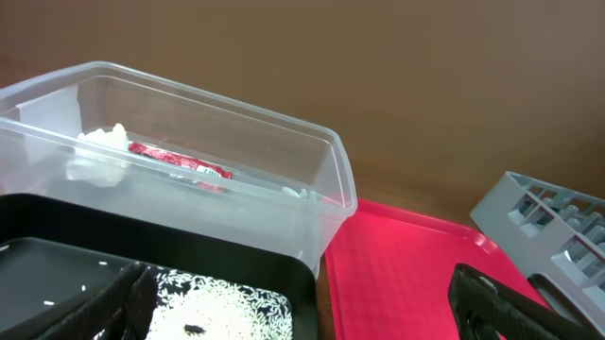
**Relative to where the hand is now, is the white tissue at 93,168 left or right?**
Left

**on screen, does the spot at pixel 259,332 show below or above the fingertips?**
Below

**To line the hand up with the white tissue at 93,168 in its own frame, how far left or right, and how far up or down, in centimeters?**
16.6 cm to the left; 3.2 cm down

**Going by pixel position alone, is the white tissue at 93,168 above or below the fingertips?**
Above

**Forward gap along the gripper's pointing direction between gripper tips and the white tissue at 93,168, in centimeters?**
About 14.6 cm

